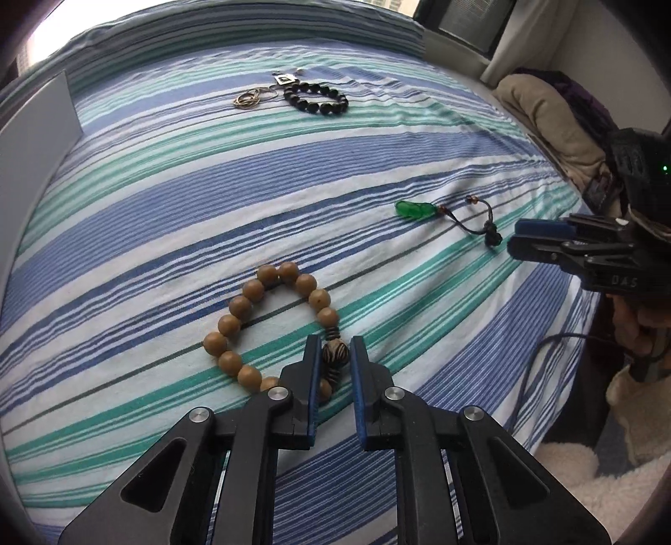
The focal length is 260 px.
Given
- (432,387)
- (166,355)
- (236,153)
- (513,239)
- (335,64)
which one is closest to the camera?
(166,355)

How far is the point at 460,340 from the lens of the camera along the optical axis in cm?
14.8

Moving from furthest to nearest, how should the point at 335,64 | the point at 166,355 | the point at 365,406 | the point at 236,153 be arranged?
1. the point at 335,64
2. the point at 236,153
3. the point at 166,355
4. the point at 365,406

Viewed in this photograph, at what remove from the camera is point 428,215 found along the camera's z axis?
0.620 ft

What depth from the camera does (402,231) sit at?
0.177m

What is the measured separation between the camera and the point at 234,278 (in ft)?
0.443

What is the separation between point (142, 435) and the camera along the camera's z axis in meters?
0.084

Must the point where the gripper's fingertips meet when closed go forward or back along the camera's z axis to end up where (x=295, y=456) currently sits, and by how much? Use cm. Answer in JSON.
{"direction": "back", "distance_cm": 3.0}

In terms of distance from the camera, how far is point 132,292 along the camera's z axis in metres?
0.115

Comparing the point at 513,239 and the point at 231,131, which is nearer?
the point at 513,239

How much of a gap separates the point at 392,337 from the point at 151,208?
17.7cm

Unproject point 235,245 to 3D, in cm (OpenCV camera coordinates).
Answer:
(-5.7, -1.9, 14.4)

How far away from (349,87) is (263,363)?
13.69 inches

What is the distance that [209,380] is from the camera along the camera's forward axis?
0.355ft

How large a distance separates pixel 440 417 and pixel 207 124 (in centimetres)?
27.1

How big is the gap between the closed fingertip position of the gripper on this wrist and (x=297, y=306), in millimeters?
27

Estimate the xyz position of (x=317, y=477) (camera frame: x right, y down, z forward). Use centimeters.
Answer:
(-0.7, 9.6, 9.7)

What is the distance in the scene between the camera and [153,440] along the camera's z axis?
0.085 m

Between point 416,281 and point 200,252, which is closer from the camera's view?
point 200,252

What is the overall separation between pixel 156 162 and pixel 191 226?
84 millimetres

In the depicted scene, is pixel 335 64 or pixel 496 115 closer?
pixel 335 64

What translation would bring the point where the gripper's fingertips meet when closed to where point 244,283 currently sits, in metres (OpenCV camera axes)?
(-0.048, -0.032, 0.004)

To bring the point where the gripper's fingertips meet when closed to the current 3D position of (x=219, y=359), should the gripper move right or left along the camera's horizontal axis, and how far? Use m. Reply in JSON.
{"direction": "left", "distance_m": 0.053}

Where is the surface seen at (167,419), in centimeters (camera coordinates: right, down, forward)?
(-8.1, 6.9, 9.3)

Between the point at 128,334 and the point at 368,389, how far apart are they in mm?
125

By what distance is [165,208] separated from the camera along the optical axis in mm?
144

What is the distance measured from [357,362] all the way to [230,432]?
53mm
